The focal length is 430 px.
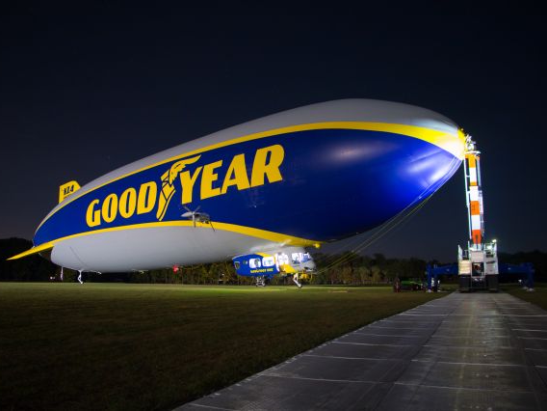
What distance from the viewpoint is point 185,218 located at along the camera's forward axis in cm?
2281

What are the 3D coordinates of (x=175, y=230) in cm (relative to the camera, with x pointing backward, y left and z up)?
(-2359, 535, -134)

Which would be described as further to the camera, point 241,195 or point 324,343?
point 241,195

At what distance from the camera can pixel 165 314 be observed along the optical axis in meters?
15.2

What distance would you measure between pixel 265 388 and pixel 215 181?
1658 centimetres

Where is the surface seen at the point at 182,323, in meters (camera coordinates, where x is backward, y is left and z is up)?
(-12.41, 2.62, -3.39)

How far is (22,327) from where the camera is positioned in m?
11.0

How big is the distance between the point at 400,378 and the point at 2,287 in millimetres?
39039

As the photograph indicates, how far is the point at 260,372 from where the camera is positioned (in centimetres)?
638

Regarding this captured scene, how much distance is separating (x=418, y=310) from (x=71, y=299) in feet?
55.1

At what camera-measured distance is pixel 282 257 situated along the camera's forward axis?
23611 mm

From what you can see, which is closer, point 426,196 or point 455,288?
point 426,196

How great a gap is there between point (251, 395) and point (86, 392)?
82.5 inches

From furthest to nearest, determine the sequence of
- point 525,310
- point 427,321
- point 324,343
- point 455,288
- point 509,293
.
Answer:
point 455,288 → point 509,293 → point 525,310 → point 427,321 → point 324,343

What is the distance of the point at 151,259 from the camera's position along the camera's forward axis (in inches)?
1067

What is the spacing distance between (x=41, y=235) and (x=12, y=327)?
31354mm

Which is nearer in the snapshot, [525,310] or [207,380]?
[207,380]

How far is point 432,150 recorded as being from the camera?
17.9 meters

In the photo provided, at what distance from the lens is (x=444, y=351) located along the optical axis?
8238 millimetres

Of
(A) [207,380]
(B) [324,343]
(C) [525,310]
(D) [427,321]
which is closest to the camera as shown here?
(A) [207,380]

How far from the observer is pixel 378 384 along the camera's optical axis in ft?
19.0

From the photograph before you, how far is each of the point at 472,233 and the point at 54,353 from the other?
39.5m

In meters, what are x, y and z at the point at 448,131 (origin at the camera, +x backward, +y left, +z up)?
(-18.23, -7.28, 3.07)
